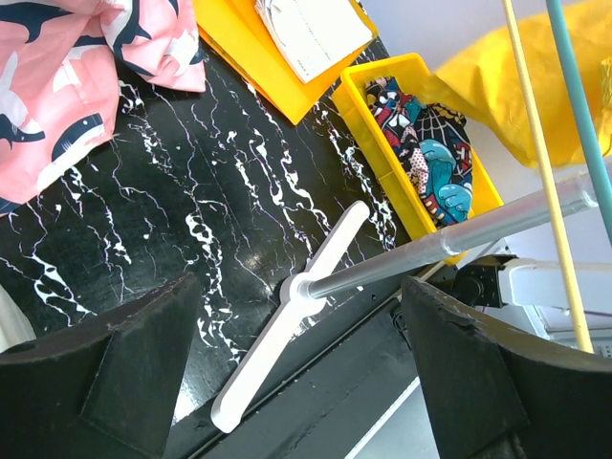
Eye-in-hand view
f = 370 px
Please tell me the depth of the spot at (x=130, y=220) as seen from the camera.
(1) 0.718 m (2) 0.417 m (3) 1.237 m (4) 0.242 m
2
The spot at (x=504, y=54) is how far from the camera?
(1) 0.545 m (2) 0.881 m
1
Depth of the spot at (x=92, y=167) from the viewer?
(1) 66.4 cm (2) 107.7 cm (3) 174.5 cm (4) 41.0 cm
4
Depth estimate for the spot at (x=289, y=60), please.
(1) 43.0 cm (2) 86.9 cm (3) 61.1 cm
3
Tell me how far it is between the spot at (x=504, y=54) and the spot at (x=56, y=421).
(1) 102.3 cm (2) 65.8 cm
2
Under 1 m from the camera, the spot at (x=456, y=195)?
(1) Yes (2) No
1
